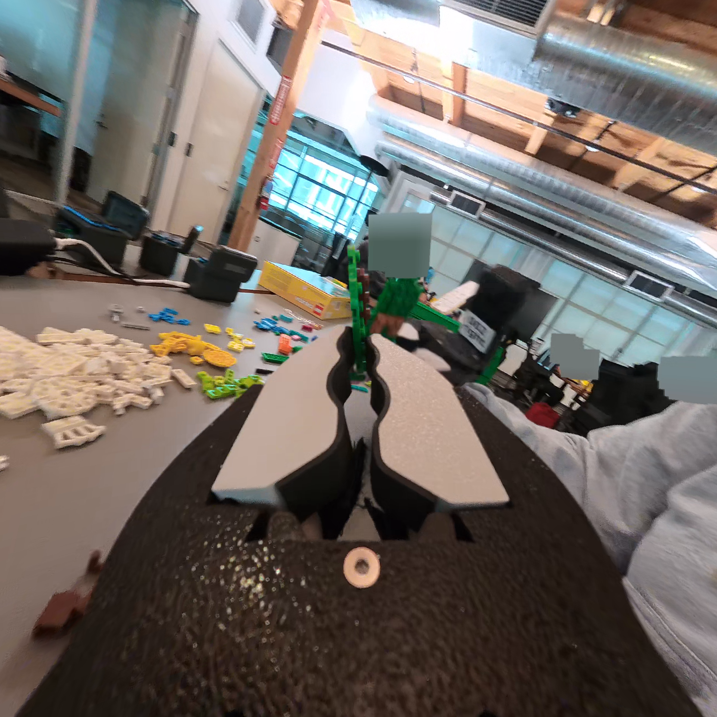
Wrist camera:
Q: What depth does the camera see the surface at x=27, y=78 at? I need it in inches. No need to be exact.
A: about 99 inches
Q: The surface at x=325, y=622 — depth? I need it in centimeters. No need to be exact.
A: about 4 centimeters
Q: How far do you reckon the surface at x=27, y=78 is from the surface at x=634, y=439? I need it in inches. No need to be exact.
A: about 177 inches
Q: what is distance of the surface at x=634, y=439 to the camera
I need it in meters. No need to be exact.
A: about 0.33 meters
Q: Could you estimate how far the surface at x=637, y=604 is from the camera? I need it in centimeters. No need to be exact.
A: about 23 centimeters
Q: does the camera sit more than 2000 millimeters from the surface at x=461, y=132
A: yep
